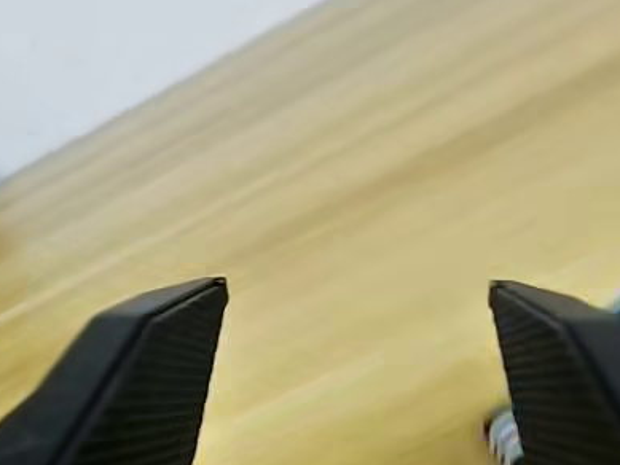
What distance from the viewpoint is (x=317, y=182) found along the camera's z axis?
1.072 feet

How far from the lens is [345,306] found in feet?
0.74

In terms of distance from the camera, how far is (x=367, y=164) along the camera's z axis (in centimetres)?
31.5

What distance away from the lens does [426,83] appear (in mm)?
362

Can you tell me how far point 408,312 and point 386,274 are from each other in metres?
0.03

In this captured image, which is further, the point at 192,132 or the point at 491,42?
the point at 192,132

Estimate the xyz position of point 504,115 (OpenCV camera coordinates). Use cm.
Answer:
(11.6, -7.0, 28.1)

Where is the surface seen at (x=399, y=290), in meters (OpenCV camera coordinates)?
(0.041, 0.027, 0.216)

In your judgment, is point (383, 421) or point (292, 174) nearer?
point (383, 421)

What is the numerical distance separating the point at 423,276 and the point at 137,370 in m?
0.17

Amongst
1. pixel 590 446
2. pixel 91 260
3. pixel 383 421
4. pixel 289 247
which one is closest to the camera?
pixel 590 446

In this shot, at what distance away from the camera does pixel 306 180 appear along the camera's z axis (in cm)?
33.6

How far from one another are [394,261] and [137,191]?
32.9 centimetres

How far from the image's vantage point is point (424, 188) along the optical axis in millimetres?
265

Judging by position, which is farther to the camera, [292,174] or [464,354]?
[292,174]

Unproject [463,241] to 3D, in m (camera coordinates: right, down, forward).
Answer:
(0.072, 0.004, 0.221)

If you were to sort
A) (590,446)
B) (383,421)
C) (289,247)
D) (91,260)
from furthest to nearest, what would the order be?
(91,260) → (289,247) → (383,421) → (590,446)

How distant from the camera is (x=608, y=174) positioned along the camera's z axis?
20.7 cm

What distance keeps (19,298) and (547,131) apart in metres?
0.42

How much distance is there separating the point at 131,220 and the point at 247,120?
0.15 metres

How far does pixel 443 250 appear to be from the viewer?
0.22 meters

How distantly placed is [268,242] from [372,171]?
7.9cm

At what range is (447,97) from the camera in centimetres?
32.9
